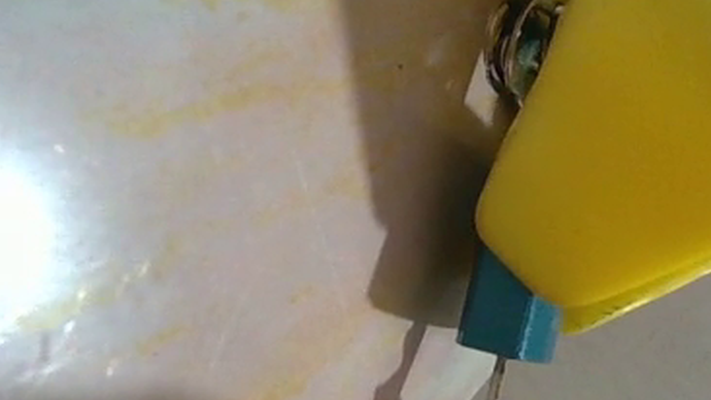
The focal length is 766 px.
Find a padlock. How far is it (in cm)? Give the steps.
Position in the image: (512, 321)
Opposite edges: (468, 296), (559, 321)
Span in pixels = sqrt((559 - 468)^2 + (321 - 296)^2) = 94 px
Real span: about 1.0 cm
Depth = focal length * real span / span in pixels = 766 * 1.0 / 94 = 8.1 cm
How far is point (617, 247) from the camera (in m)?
0.070
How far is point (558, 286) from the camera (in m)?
0.074
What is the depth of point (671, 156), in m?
0.065
